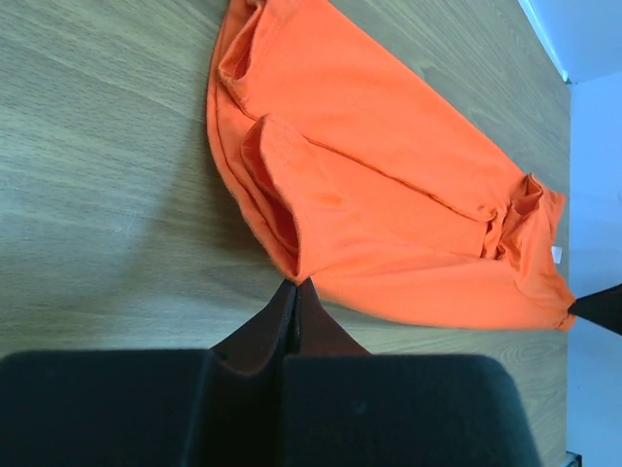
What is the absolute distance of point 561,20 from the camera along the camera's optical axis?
63.8cm

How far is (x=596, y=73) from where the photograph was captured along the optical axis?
0.761 m

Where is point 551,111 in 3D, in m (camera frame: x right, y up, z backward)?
(0.426, 0.228, -0.674)

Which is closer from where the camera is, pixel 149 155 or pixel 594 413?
pixel 149 155

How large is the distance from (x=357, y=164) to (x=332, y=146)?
3.1 cm

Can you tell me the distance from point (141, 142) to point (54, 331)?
0.091m

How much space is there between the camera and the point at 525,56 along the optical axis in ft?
1.899

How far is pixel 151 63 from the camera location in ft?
0.607

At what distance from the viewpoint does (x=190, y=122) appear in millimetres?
199

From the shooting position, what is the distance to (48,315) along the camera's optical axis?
154 millimetres

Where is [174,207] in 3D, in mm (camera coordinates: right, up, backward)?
(-70, 16, -192)

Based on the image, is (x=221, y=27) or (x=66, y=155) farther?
(x=221, y=27)

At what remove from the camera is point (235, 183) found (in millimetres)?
199

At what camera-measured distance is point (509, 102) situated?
1.725 ft

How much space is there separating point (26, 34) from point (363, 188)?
211 millimetres

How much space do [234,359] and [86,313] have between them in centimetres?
12.4

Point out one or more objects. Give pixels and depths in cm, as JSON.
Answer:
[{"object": "t-shirt", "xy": [389, 214], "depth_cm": 31.0}]

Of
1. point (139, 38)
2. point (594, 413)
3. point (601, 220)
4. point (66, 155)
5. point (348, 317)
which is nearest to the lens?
point (66, 155)
